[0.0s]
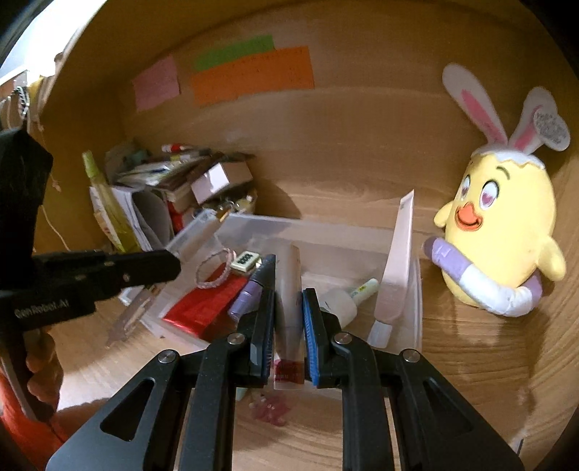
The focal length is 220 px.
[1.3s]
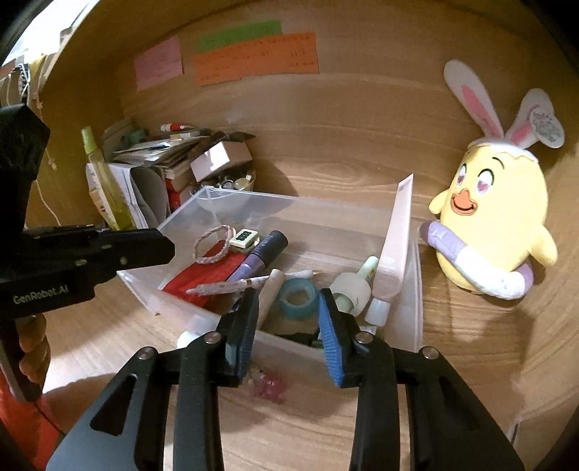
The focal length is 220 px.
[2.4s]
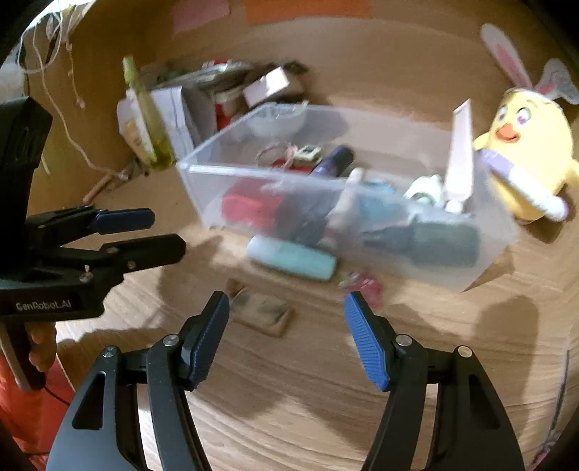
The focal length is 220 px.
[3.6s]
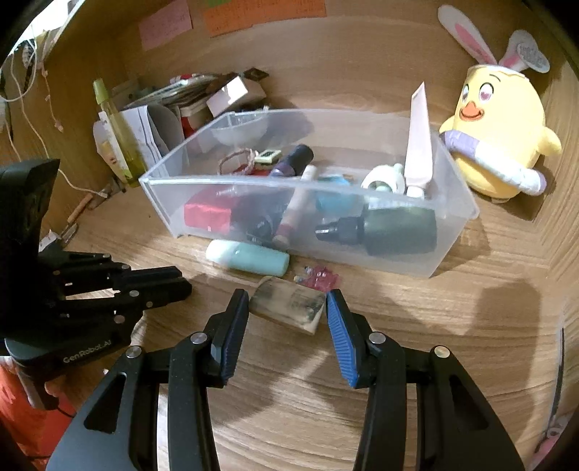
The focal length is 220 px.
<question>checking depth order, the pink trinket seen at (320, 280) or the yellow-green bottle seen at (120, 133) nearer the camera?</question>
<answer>the pink trinket</answer>
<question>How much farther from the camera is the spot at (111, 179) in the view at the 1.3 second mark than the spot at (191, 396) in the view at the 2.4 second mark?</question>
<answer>17.0 cm</answer>
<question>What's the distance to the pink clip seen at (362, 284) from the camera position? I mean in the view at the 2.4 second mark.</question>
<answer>15.9 cm</answer>
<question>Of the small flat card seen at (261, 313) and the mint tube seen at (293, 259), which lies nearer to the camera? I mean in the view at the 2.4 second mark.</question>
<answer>the small flat card</answer>
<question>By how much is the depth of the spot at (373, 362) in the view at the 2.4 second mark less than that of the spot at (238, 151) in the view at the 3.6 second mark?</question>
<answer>21.8 cm</answer>
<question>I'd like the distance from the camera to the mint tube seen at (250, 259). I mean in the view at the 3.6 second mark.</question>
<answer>17.4 cm</answer>
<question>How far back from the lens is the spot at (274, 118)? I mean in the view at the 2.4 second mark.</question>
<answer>26.1 cm</answer>
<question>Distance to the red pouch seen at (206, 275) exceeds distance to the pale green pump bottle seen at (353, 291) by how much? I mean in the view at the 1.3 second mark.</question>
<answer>4.7 cm</answer>
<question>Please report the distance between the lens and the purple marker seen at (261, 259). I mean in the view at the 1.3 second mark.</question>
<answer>24.8 cm</answer>
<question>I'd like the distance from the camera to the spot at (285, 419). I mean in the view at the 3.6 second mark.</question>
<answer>10.3 cm</answer>
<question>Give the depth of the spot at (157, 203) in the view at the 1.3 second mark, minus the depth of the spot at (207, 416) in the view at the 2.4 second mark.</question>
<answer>21.2 cm</answer>
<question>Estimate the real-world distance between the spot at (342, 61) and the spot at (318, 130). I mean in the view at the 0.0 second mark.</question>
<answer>10.6 cm</answer>
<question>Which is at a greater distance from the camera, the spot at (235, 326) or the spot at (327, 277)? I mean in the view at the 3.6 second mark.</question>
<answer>the spot at (327, 277)</answer>
